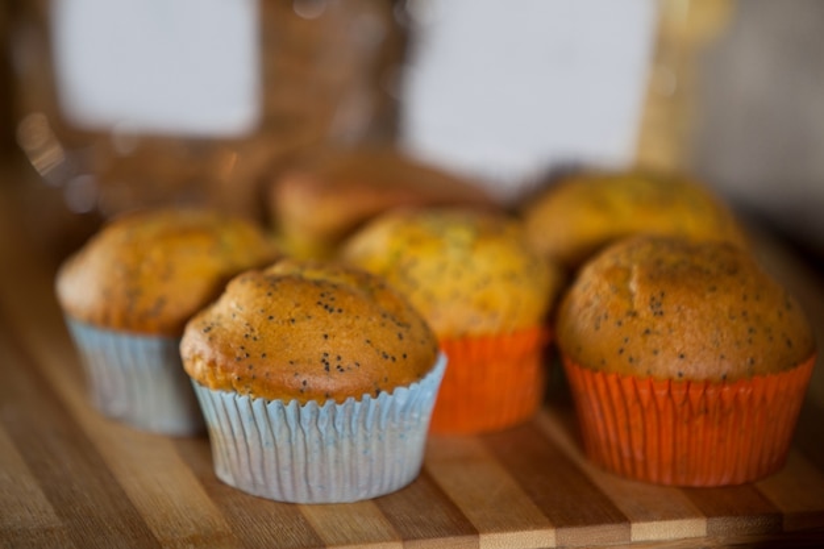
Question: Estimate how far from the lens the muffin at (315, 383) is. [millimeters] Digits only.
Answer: 482

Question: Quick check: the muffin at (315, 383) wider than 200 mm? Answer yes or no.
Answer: No.

